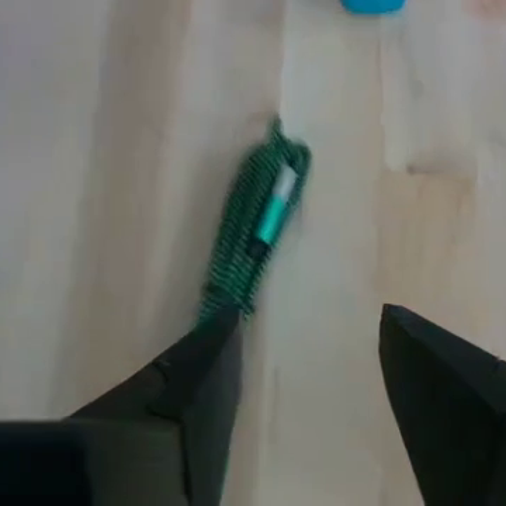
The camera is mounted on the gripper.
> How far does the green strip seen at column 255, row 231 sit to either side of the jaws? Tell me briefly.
1.7 cm to the left, roughly.
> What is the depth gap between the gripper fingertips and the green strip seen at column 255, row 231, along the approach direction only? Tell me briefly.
About 5.7 cm along the axis.
